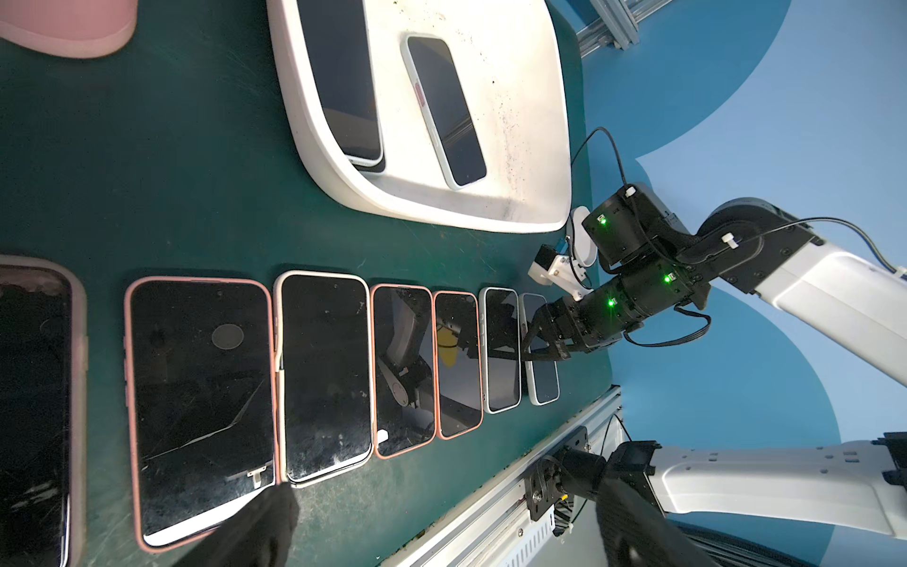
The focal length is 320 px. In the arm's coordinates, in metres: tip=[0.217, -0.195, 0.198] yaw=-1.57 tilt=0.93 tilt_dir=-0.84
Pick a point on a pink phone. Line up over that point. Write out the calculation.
Pink phone: at (458, 406)
Where the gripper would land: (268, 397)
Offset right in the image ~ 0.193 m
Offset up in the image ~ -0.036 m
Image right, in the arm's axes = (cos(yaw), sin(yaw)) = (cos(-1.57), sin(-1.57)) = (0.001, -1.000)
Image up, in the arm's axes = (-sin(yaw), cos(yaw)) = (1.000, 0.001)
Move = offset right * image right + offset up * image up = 0.193 * (0.001, -1.000) + (-0.036) * (1.000, 0.001) = (-0.036, -0.193) m
Goal = tip + move = (0.217, -0.195) + (-0.036, -0.193) = (0.181, -0.388) m
Distance to move = sqrt((-0.036)**2 + (-0.193)**2) = 0.196 m
Lined up already (within 0.02 m)? 0.196 >= 0.02, so no
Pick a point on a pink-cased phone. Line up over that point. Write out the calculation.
Pink-cased phone: at (152, 278)
Where the gripper would land: (268, 397)
Offset right in the image ~ -0.064 m
Offset up in the image ~ 0.072 m
Image right, in the arm's axes = (cos(yaw), sin(yaw)) = (cos(-1.57), sin(-1.57)) = (0.001, -1.000)
Image up, in the arm's axes = (-sin(yaw), cos(yaw)) = (1.000, 0.001)
Move = offset right * image right + offset up * image up = -0.064 * (0.001, -1.000) + 0.072 * (1.000, 0.001) = (0.072, 0.064) m
Goal = tip + move = (0.217, -0.195) + (0.072, 0.064) = (0.289, -0.131) m
Distance to move = sqrt(0.072**2 + 0.064**2) = 0.096 m
Lined up already (within 0.02 m)? 0.096 >= 0.02, so no
